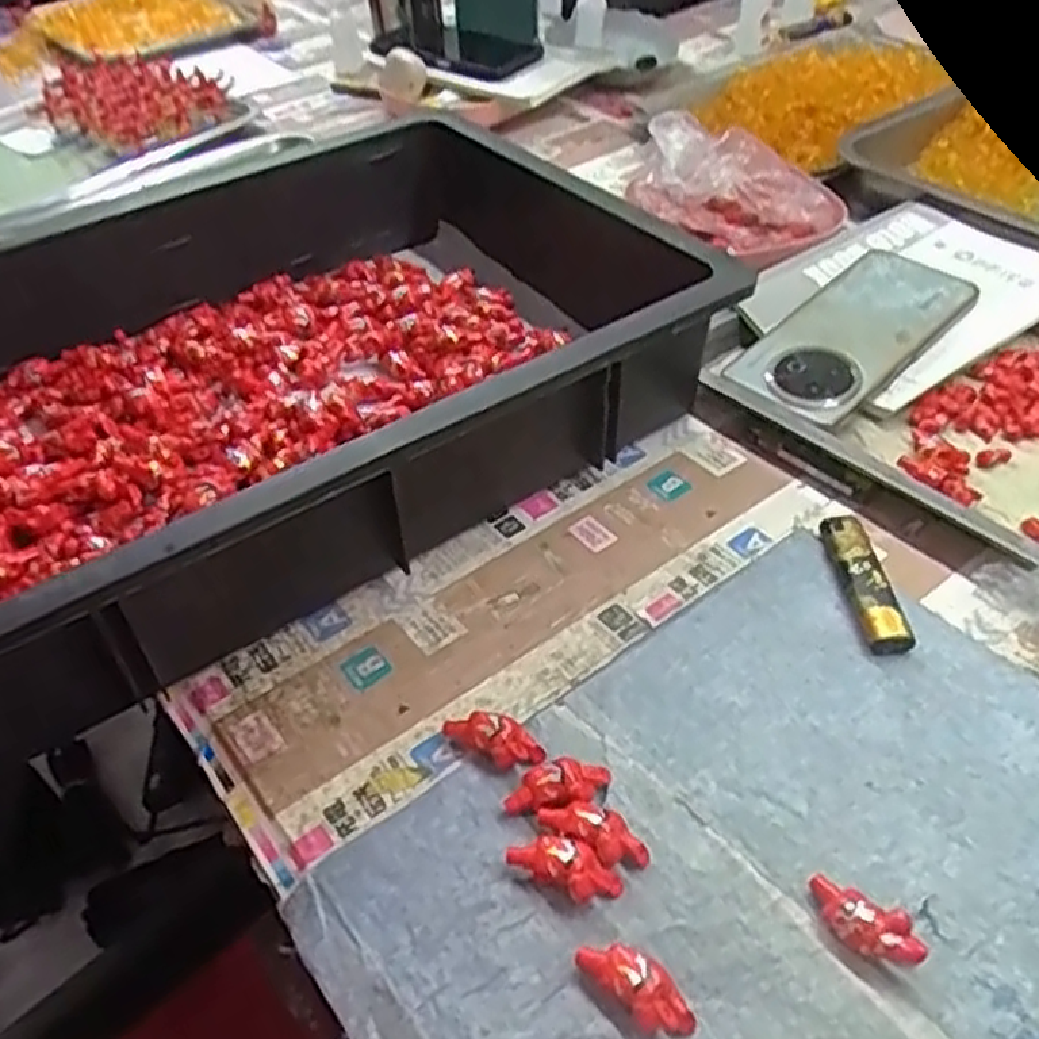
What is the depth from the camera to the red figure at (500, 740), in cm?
39.8
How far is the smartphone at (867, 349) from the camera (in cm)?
57.2
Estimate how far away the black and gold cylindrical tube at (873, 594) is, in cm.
45.1
